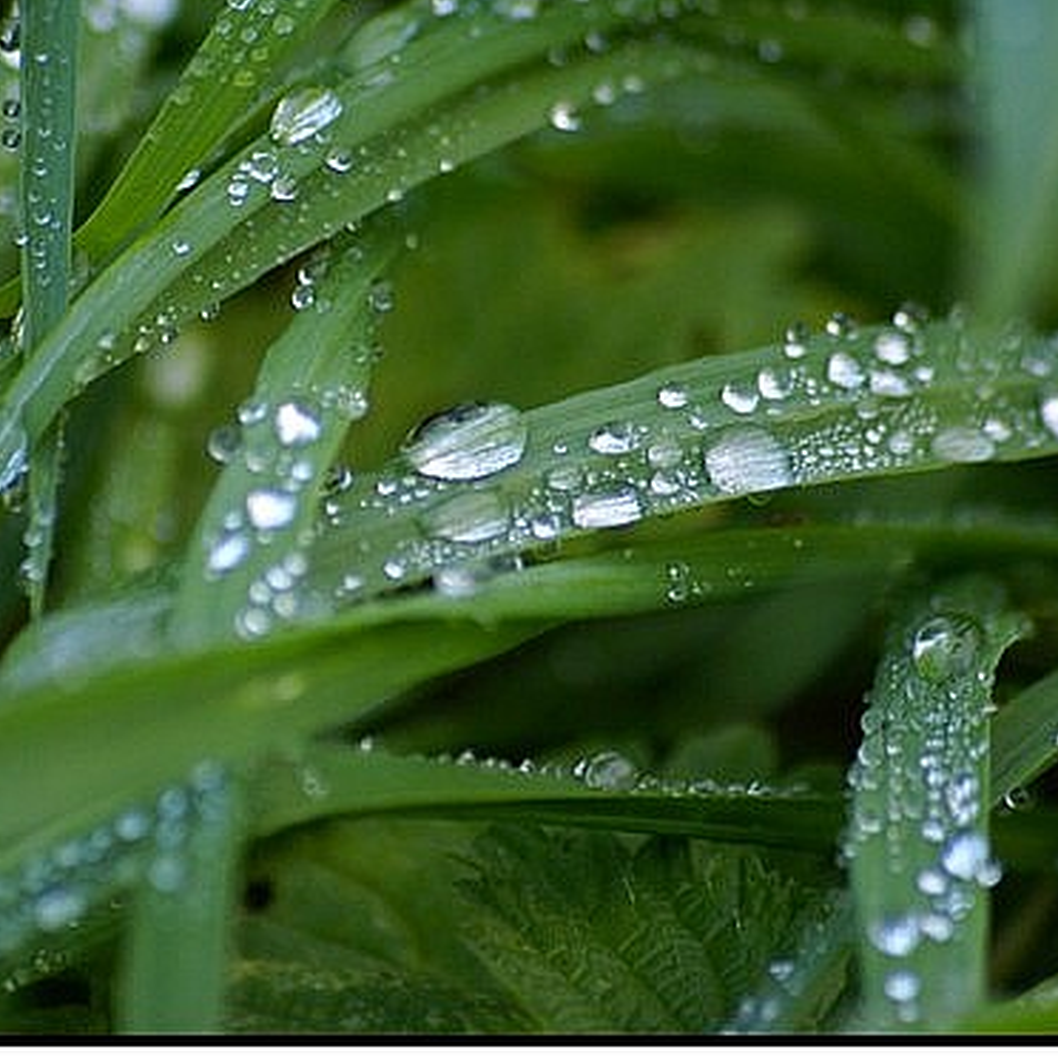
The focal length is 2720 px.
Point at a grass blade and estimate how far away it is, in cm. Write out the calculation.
Pixel: (928, 809)
Edge pixels: (905, 1025), (945, 587)
Size in the image = √((945 − 905)² + (1025 − 587)²) = 440 px
True size ≈ 1.9 cm
Depth = focal length × true size ÷ size in the image = 2720 × 1.9 ÷ 440 = 11.7 cm
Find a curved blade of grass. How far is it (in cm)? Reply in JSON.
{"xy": [578, 584], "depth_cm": 11.9}
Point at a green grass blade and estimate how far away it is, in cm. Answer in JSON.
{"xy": [766, 442], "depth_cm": 12.5}
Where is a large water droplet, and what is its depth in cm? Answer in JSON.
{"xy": [467, 442], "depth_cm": 12.2}
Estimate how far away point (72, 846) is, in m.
0.108
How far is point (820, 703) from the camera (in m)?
0.177
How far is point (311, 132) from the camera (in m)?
0.130
